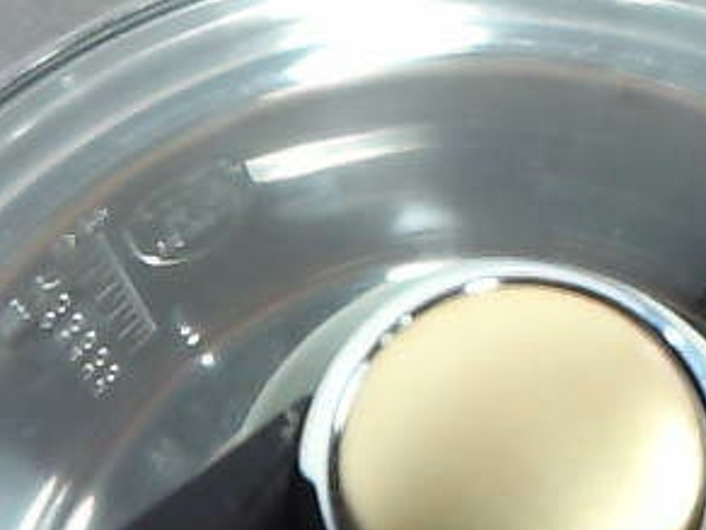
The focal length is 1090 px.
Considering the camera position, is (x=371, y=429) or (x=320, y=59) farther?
(x=320, y=59)

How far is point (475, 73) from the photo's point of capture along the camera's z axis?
0.598 ft

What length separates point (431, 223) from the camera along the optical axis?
18.9cm

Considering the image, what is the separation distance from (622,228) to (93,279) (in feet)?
0.285

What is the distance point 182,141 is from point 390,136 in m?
0.034

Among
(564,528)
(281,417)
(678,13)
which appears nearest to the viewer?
(564,528)

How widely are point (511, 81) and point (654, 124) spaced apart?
0.025 m

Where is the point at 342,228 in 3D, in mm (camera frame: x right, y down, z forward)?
(-2, -6, 190)

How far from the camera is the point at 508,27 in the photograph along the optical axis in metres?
0.180

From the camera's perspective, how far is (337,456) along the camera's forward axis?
11.0 cm

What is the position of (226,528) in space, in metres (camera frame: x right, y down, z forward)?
(-0.011, 0.023, 0.102)

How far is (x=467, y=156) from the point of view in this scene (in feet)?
0.610

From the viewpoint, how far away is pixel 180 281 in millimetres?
188

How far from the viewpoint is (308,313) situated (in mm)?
194

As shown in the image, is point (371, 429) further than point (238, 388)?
No

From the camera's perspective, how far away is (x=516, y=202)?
187 mm

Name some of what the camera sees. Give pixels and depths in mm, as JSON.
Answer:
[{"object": "round knob", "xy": [523, 468], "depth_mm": 106}]

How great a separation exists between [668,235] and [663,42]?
0.033 meters
